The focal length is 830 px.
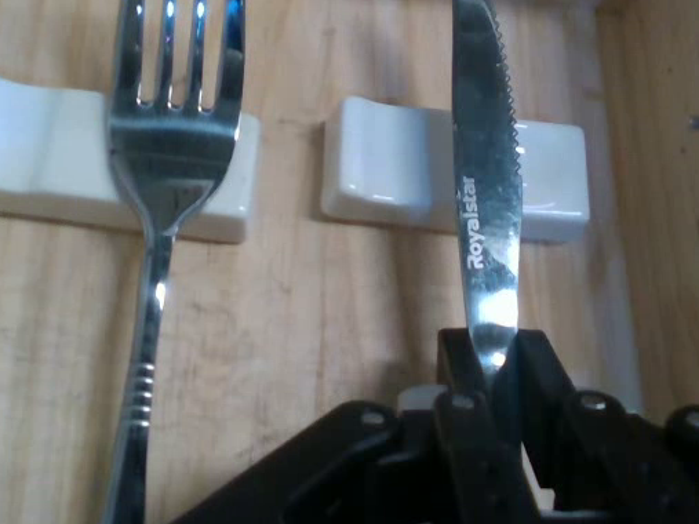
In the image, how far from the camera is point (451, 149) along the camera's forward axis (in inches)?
9.15

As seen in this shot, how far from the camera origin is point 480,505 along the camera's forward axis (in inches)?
4.17

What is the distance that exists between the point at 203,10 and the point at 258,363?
0.094 meters

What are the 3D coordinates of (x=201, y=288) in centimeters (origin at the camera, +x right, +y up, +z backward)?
(-3.9, -0.7, -22.1)

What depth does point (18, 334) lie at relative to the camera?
20.8 cm

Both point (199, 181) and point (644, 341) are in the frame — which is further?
point (644, 341)

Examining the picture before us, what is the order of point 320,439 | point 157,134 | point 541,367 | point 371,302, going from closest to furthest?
point 320,439 < point 541,367 < point 157,134 < point 371,302

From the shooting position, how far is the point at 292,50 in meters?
0.253

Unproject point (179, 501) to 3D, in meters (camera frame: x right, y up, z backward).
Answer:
(-0.041, -0.057, -0.202)

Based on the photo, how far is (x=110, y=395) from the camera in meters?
0.208

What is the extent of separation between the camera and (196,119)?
20.8cm

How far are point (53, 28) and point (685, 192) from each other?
18.5 cm

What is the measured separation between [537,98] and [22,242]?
0.522 feet

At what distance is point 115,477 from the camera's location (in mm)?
191

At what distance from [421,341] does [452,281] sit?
0.067ft

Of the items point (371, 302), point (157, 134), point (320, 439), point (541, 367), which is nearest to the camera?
point (320, 439)

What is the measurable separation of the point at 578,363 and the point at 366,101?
95 mm

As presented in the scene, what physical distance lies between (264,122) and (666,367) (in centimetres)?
13.3

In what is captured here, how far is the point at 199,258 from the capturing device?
22.4 centimetres

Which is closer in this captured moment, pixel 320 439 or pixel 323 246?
pixel 320 439

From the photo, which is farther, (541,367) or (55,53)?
(55,53)

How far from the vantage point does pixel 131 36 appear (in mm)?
211

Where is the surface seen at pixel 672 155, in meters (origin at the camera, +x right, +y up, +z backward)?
(0.092, 0.031, -0.240)
